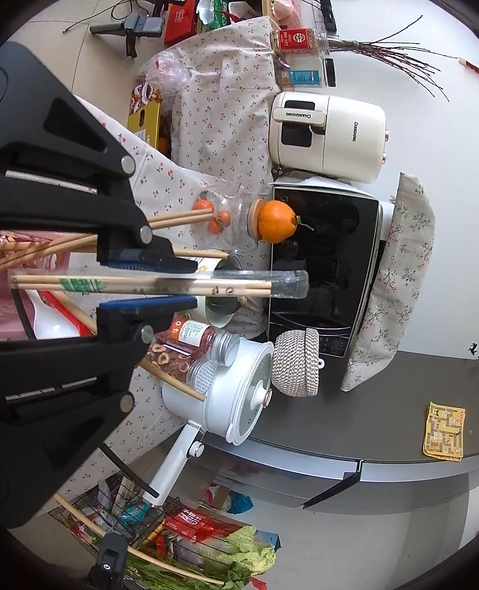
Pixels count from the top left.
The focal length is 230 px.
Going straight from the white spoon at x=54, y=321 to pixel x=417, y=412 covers 0.942 m.
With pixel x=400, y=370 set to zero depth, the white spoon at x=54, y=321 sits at -0.606 m.
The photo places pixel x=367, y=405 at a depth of 0.610 m.
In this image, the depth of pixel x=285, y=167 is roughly 0.539 m.
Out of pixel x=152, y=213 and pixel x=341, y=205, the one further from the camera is pixel x=341, y=205.
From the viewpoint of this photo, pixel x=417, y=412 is 0.530 m away.
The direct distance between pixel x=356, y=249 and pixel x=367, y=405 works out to 0.533 m.
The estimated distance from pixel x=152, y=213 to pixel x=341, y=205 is 0.372 m.
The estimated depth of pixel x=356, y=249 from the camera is 0.463 m.
